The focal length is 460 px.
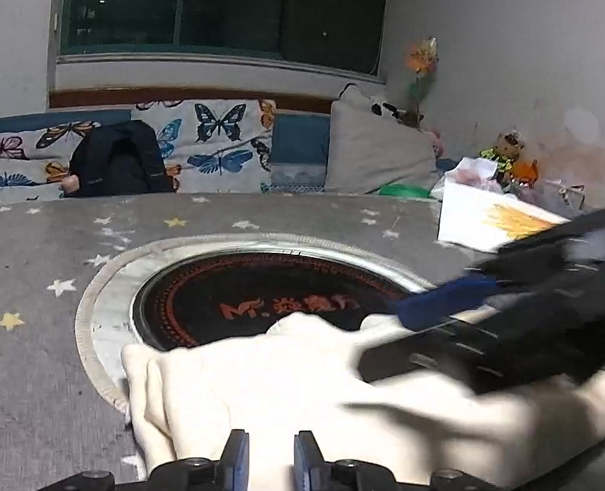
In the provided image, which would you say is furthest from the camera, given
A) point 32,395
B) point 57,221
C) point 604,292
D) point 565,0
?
point 565,0

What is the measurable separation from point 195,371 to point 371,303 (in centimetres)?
20.5

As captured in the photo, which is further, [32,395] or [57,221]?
[57,221]

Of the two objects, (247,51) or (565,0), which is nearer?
(565,0)

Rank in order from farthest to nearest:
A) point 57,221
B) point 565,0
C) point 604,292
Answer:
point 565,0 > point 57,221 > point 604,292

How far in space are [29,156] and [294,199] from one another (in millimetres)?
1370

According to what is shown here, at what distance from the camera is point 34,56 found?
1.63 m

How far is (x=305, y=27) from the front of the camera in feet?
9.11

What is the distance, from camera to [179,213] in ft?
1.76

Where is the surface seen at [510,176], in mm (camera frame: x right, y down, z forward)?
(961, -353, 1973)

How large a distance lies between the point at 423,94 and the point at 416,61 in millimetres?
376

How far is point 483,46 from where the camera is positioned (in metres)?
2.18

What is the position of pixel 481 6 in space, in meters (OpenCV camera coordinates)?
(0.983, -1.356, 2.149)

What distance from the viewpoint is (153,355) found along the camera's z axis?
227mm

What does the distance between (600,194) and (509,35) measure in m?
0.94

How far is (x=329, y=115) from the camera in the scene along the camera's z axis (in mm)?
2179

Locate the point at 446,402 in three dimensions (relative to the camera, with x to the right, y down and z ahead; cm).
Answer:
(6.4, 6.6, 18.6)

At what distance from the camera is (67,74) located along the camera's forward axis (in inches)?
83.91

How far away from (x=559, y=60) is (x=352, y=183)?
3.886 feet

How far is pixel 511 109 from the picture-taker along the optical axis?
2.07 meters

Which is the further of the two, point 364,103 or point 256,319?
point 364,103

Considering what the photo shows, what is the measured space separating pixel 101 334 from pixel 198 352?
95mm

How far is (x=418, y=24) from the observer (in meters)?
2.64
